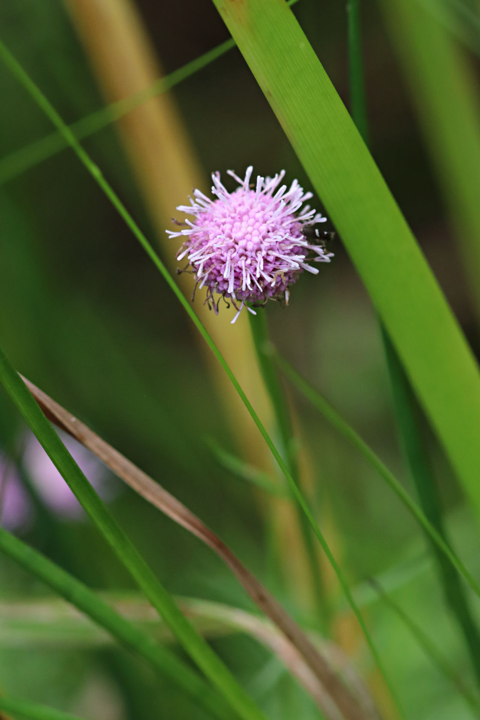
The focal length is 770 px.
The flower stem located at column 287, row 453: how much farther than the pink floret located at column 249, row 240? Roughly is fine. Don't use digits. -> Two centimetres.
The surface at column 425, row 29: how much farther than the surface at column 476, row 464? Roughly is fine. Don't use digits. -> Five centimetres.
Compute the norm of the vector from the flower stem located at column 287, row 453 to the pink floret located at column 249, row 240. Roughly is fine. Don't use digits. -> Four centimetres.
